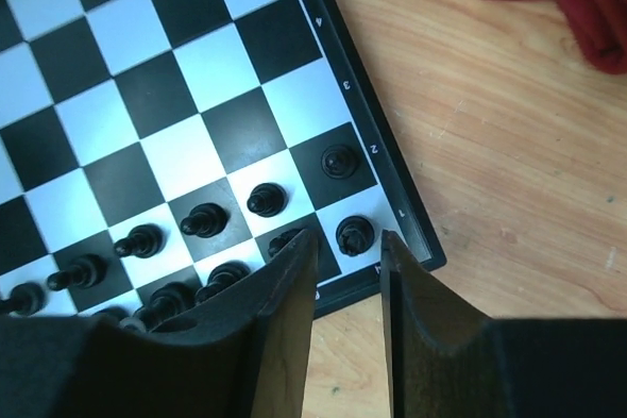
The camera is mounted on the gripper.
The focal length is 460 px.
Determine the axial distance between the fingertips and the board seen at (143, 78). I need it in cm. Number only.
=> 9
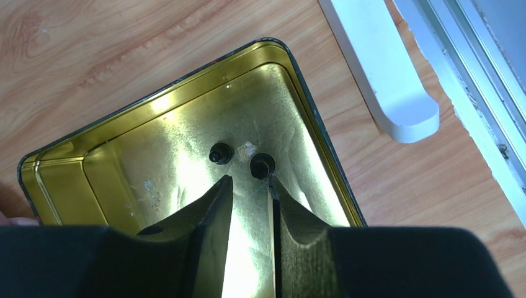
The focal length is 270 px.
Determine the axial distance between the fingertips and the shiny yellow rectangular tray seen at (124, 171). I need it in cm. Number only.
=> 3
